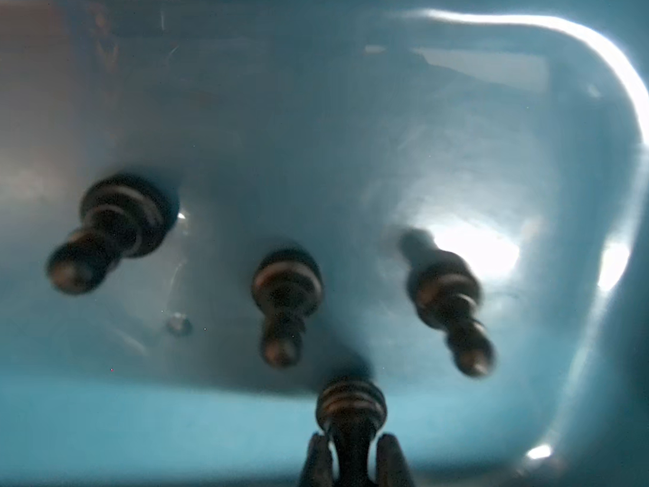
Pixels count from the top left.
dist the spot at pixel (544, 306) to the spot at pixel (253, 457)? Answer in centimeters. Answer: That's roughly 9.1 cm.
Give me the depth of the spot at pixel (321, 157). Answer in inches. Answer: It's about 3.2 in away.
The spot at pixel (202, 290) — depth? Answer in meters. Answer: About 0.094 m from the camera.
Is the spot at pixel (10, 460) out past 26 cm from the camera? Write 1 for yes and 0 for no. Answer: 0
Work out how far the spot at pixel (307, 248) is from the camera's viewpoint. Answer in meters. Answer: Roughly 0.090 m from the viewpoint.
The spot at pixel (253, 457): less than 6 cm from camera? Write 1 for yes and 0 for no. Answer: 0
